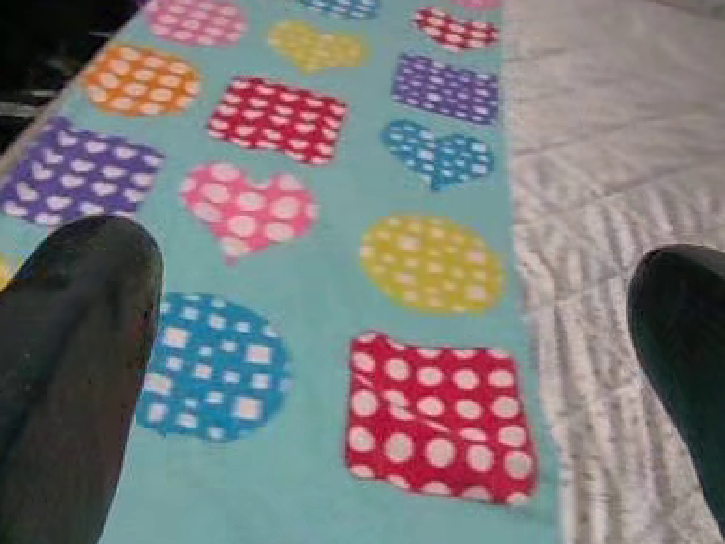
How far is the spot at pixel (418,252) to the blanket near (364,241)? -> 5.1 cm
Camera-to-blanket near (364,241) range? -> 69.4 cm
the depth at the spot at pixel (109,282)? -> 8.2 cm
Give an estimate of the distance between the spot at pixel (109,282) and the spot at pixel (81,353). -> 1.1 cm
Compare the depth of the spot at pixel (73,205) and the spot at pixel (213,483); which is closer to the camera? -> The spot at pixel (213,483)
